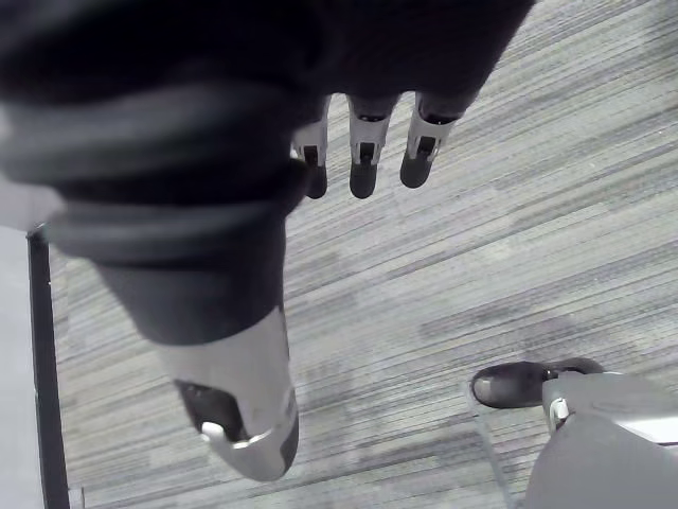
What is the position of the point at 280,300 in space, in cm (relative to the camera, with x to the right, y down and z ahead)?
(-1.1, 0.8, 7.2)

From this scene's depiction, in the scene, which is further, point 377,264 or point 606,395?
point 377,264

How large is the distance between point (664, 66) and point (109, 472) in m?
1.427

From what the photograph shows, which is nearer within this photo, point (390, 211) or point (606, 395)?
point (606, 395)

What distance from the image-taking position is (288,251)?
2.297ft

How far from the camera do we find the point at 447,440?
544 millimetres

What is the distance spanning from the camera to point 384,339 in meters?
0.605

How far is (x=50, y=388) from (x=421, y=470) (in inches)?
38.69

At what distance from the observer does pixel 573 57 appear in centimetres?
55.6

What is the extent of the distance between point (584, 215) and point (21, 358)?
1314 mm

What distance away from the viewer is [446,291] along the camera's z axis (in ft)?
1.875

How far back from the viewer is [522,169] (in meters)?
0.557

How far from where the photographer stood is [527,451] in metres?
0.494

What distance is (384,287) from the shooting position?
2.014 feet

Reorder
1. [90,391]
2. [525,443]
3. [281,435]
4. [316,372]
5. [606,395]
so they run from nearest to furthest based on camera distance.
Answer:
1. [281,435]
2. [606,395]
3. [525,443]
4. [316,372]
5. [90,391]

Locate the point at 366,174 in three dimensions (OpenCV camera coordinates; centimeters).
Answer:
(1.9, -4.8, 16.6)

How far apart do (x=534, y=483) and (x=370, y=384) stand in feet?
1.293

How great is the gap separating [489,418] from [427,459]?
13.0cm

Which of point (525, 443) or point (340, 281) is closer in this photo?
point (525, 443)

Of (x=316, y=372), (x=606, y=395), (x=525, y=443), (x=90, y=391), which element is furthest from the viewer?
(x=90, y=391)

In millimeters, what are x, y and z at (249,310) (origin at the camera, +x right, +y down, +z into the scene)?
(-17, 9, 66)

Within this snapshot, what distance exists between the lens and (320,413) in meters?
0.630

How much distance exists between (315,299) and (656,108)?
66.8 centimetres
